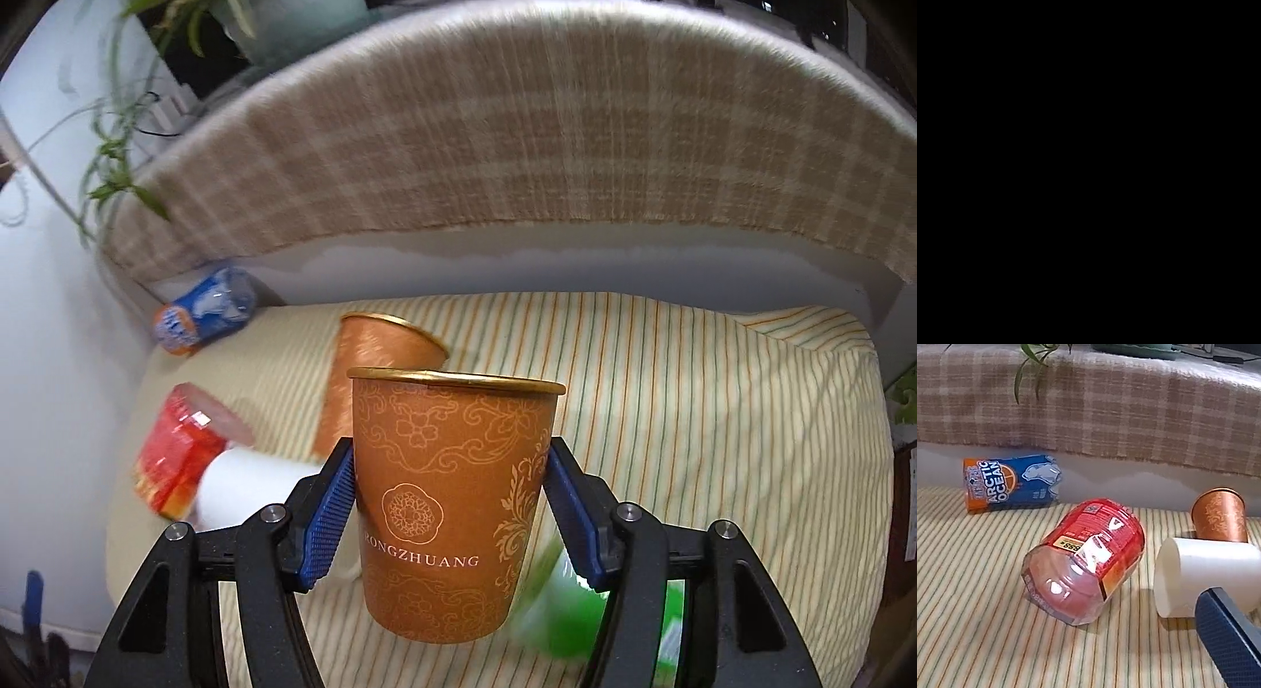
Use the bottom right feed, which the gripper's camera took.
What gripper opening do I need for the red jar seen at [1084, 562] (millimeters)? It measures about 71 mm.
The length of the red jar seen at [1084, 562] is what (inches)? It measures roughly 4.6 in.
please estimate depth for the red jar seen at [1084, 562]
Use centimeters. Depth: 25.3 cm.
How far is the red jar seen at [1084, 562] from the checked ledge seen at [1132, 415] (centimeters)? My estimate is 24.6 cm.
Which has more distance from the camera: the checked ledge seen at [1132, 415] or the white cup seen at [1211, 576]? That's the checked ledge.
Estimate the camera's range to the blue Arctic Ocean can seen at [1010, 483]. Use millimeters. Its depth is about 426 mm.
